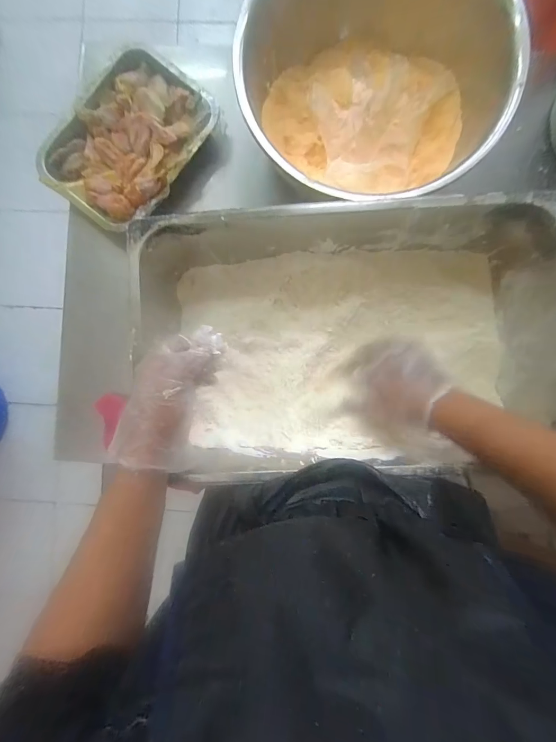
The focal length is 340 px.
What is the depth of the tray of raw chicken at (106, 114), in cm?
52.1
